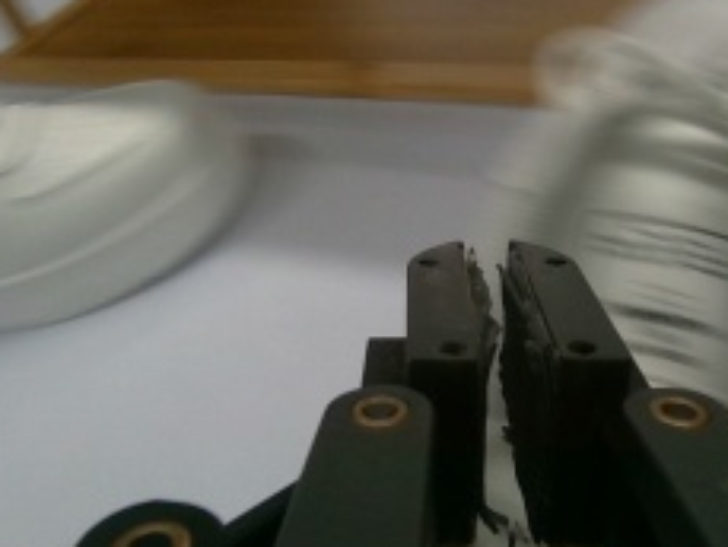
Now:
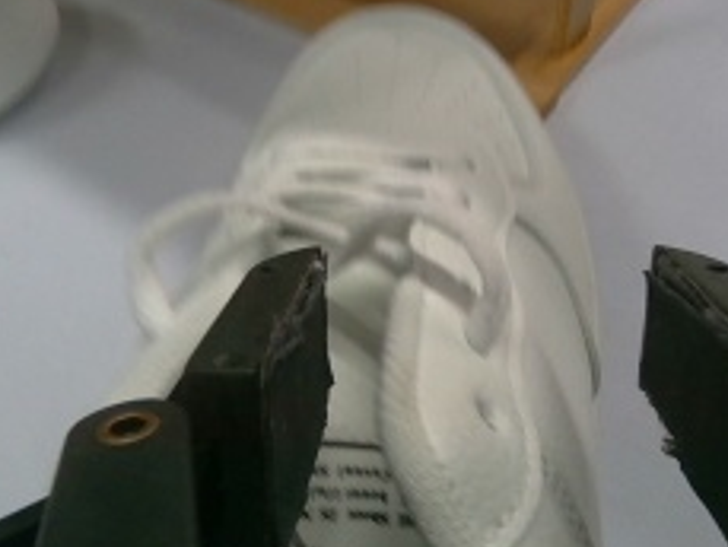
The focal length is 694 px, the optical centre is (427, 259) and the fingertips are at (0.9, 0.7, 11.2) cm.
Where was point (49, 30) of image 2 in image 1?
[237, 156]
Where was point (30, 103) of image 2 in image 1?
[239, 217]
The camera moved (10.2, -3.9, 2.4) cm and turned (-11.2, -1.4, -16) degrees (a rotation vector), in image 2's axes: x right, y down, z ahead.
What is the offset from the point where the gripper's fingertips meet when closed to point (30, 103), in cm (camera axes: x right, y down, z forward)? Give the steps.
Same point in image 1: (239, 217)
Lens distortion: small
Without the rotation = (239, 217) rotated by (11.2, 1.4, 16) degrees = (289, 29)
Shift in x = 289 - 30 = 259 px
Pixels from centre = 289 - 427 = -138 px
Depth = (focal length * move right - pixels from centre * move ahead) / shift = (694 * 10.2 - (-138) * 2.4) / 259 = (7078.8 - (-331.2)) / 259 = 7410 / 259 = 28.6 cm
Right of the camera ~ -16.6 cm
Down from the camera ~ -6.5 cm
From the fingertips = (right, down, depth) - fingertips = (-16.6, -6.5, 28.6) - (0.9, 0.7, 11.2) = (-17.5, -7.2, 17.4) cm
Between the fingers? no
